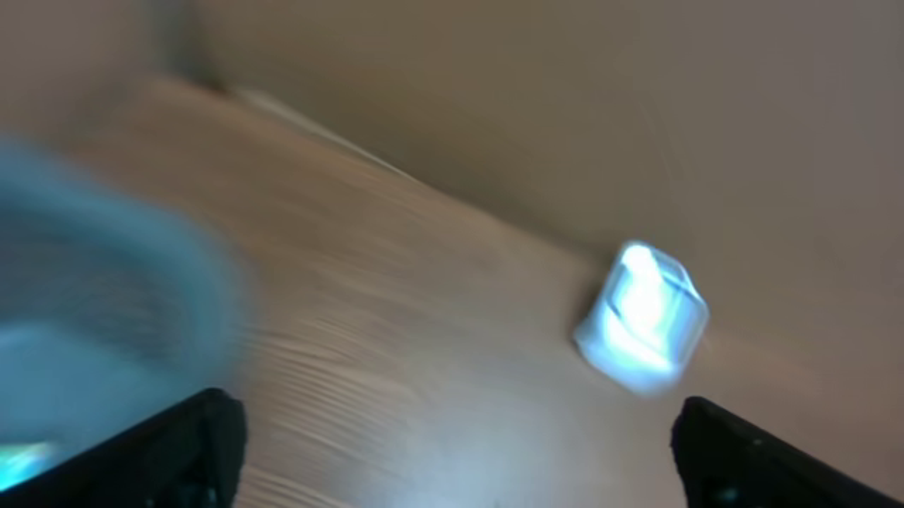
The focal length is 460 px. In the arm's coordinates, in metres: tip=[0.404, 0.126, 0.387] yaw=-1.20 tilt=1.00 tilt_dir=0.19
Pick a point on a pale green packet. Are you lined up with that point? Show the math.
Pale green packet: pixel (23, 457)
Where the gripper would land if lowered vertically: (337, 492)
Gap right in the picture ≈ -0.246 m
Gap up in the picture ≈ 0.019 m
Picture right, in the arm's axes = (cos(yaw), sin(yaw)) = (cos(-1.20), sin(-1.20)) = (0.362, -0.932)
Picture up, in the arm's axes = (-sin(yaw), cos(yaw)) = (0.932, 0.362)
Move = gap right × picture right + gap up × picture up = -0.246 × (0.362, -0.932) + 0.019 × (0.932, 0.362) = (-0.071, 0.236) m
Goal = tip + move = (0.404, 0.126) + (-0.071, 0.236) = (0.333, 0.362) m
Length of the move = √((-0.071)² + 0.236²) = 0.246 m
Lined up (within 0.02 m)? 0.246 ≥ 0.02, so no
